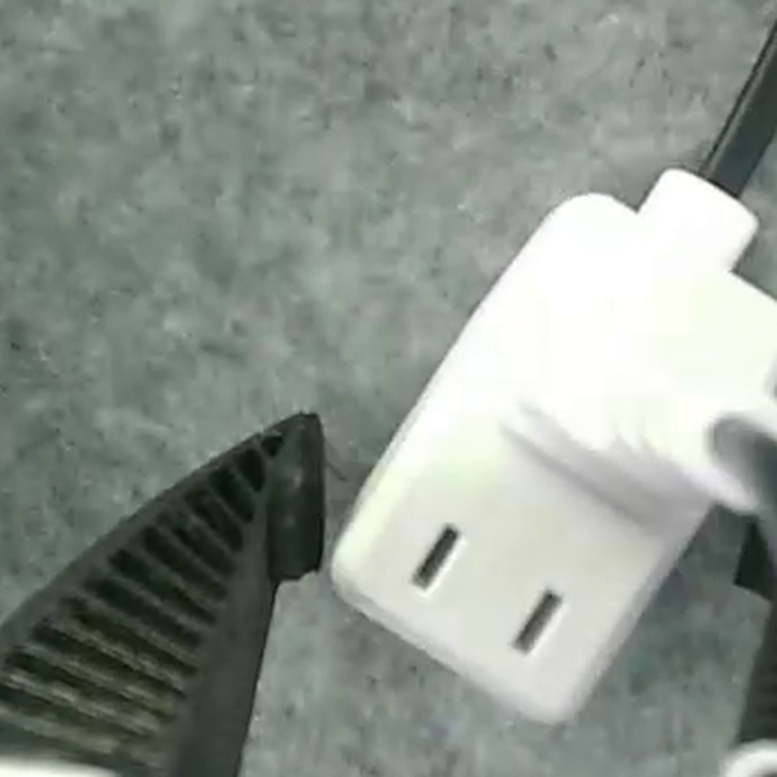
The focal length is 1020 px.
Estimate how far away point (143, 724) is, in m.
0.082
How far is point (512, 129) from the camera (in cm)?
13.1
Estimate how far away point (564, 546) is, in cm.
11.7
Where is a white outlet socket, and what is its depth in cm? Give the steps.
Position in the image: (570, 426)
Opposite edges: (435, 659), (754, 233)
Span in pixels = √((754 - 435)² + (659 - 233)²) = 532 px
True span ≈ 6.3 cm
Distance = focal length × true span / span in pixels = 1020 × 6.3 / 532 = 12.1 cm
